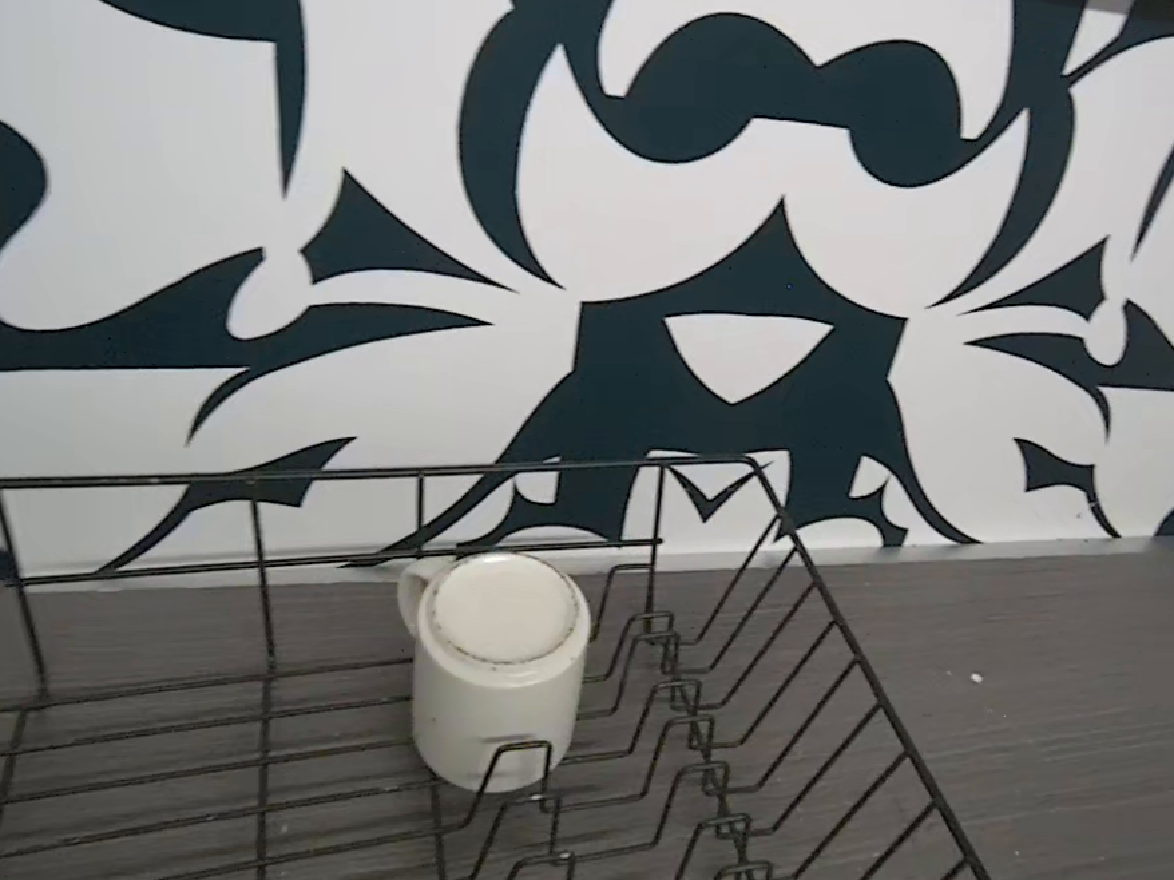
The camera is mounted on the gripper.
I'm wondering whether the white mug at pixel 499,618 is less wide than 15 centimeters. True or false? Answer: true
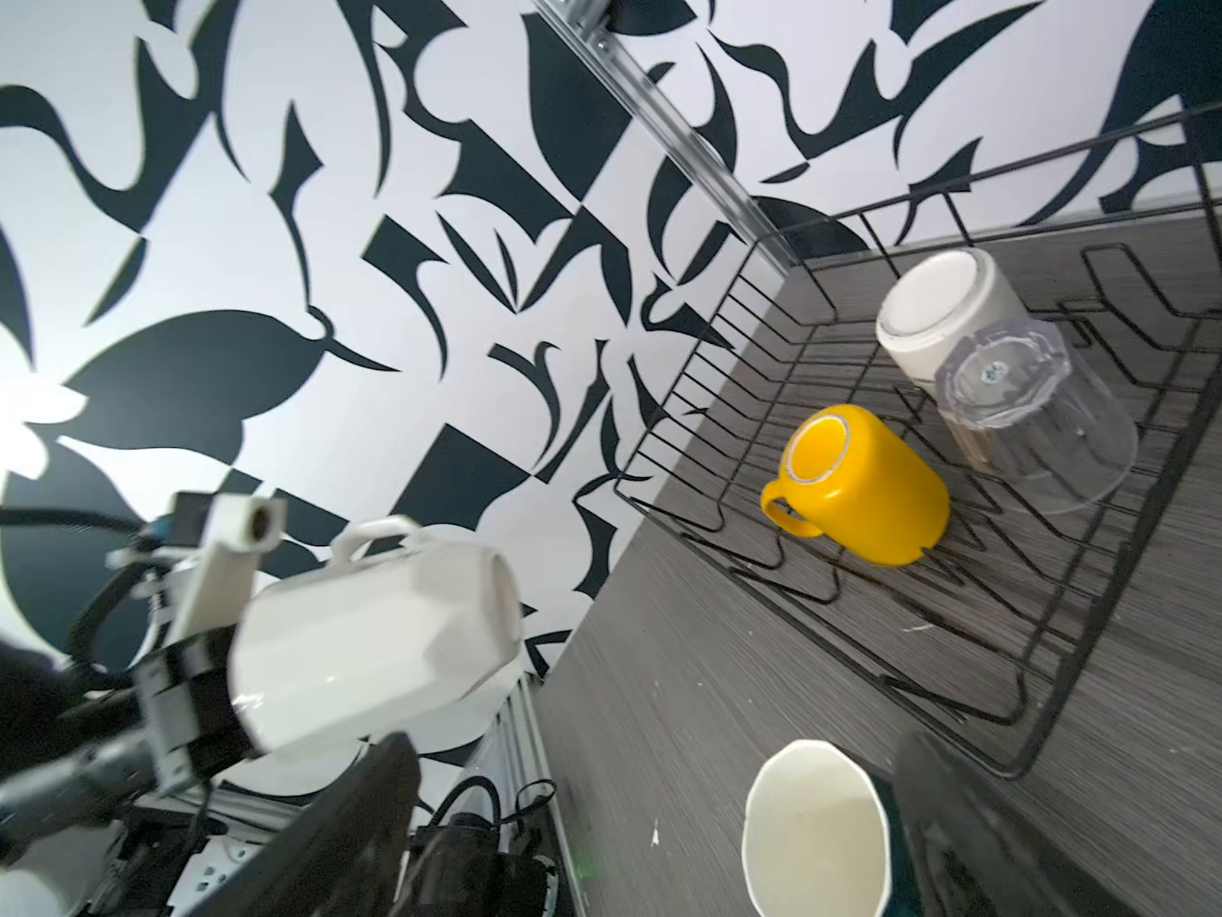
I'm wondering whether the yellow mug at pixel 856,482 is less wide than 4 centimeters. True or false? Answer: false
